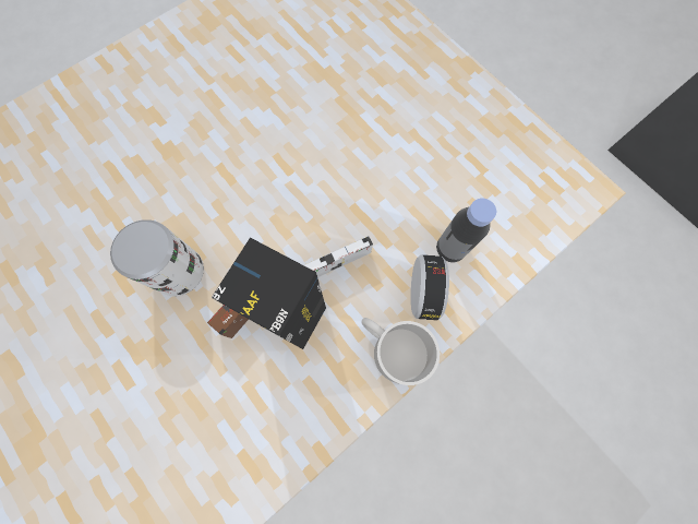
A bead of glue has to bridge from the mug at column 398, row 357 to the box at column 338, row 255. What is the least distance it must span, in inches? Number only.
3.4
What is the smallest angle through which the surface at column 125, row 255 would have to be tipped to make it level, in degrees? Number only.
0
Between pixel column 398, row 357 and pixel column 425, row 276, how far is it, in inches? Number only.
4.9
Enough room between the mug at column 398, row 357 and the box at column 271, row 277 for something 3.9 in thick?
no
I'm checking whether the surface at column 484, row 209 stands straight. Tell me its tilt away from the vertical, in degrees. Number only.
90
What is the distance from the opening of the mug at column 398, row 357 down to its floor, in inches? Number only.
2.1
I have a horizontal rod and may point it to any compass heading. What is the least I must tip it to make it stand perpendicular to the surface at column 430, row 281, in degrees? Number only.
87
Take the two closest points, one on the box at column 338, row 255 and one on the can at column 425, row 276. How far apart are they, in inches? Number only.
2.4
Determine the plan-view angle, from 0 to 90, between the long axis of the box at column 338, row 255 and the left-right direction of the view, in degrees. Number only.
26
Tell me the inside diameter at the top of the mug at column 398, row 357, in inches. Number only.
2.7
